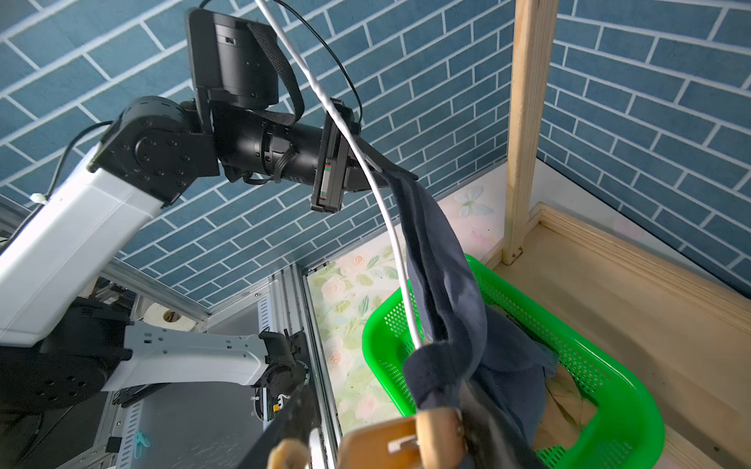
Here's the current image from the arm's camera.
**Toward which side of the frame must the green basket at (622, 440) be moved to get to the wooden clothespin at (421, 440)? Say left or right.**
left

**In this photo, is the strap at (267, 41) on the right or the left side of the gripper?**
left

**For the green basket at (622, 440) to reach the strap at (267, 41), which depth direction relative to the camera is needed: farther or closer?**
closer

